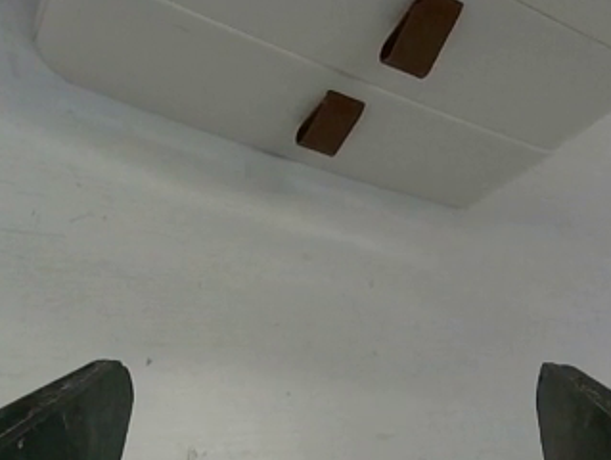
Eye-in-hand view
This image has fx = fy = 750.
Q: From where the camera stands, is the point at (475,221) or the point at (382,94) closer? Answer in JSON.
A: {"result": "point at (382,94)"}
Q: Which of the point at (508,248) and the point at (276,215) is the camera farther from? Answer in JSON.
A: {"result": "point at (508,248)"}
Q: How far is the point at (389,336) from me, looking through this camera in millimeters? Roughly is fine. Answer in JSON.
A: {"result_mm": 400}
Q: Please tell me the depth of the point at (165,129) as seen from the camera. Give it in millimeters. Roughly is fine. Answer in JSON.
A: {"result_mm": 385}
Q: Can you estimate how far the point at (276,215) is from the point at (158,221) in millimeters? Roughly is fine. Answer in JSON.
A: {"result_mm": 64}
